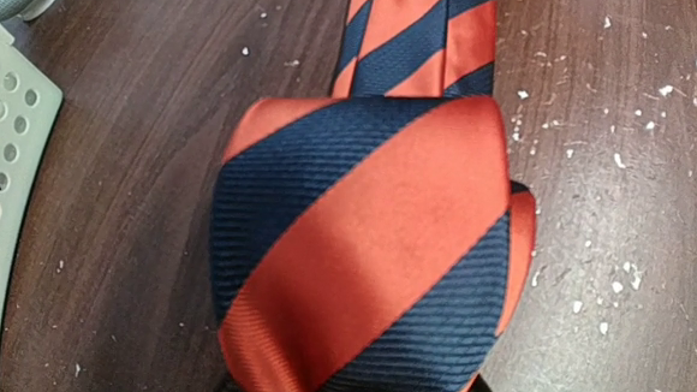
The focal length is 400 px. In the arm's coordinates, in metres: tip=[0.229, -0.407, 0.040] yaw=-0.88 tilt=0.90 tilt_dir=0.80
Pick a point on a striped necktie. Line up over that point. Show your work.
Striped necktie: at (373, 224)
Going straight down, the gripper lands at: (351, 347)
Error right in the picture ≈ 0.010 m
Error up in the picture ≈ 0.023 m
Picture right, in the arm's axes = (cos(yaw), sin(yaw)) = (cos(-0.88), sin(-0.88)) = (0.637, -0.771)
Picture up, in the arm's axes = (-sin(yaw), cos(yaw)) = (0.771, 0.637)
Move = error right × picture right + error up × picture up = 0.010 × (0.637, -0.771) + 0.023 × (0.771, 0.637) = (0.024, 0.007) m
New position = tip + move = (0.229, -0.407) + (0.024, 0.007) = (0.253, -0.400) m
Distance to move = √(0.024² + 0.007²) = 0.025 m
Lined up to begin with (within 0.02 m)? 0.025 ≥ 0.02, so no
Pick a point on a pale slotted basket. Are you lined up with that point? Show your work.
Pale slotted basket: at (6, 104)
Going straight down, the gripper lands at: (351, 347)
Error right in the picture ≈ -0.158 m
Error up in the picture ≈ 0.083 m
Picture right, in the arm's axes = (cos(yaw), sin(yaw)) = (cos(-0.88), sin(-0.88)) = (0.637, -0.771)
Picture up, in the arm's axes = (-sin(yaw), cos(yaw)) = (0.771, 0.637)
Move = error right × picture right + error up × picture up = -0.158 × (0.637, -0.771) + 0.083 × (0.771, 0.637) = (-0.037, 0.175) m
New position = tip + move = (0.229, -0.407) + (-0.037, 0.175) = (0.192, -0.232) m
Distance to move = √((-0.037)² + 0.175²) = 0.179 m
Lined up (within 0.02 m)? 0.179 ≥ 0.02, so no
